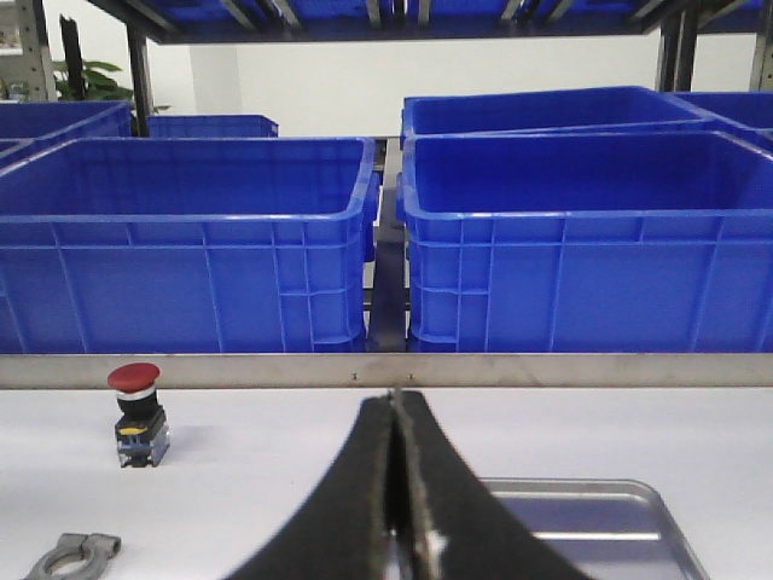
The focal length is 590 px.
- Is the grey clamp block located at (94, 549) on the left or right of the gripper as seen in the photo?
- To reach the grey clamp block located at (94, 549), the hand has to go left.
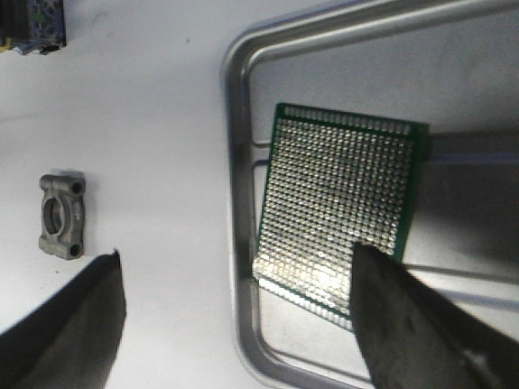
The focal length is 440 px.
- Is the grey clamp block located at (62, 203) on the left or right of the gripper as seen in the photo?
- To reach the grey clamp block located at (62, 203), the hand has to go left.
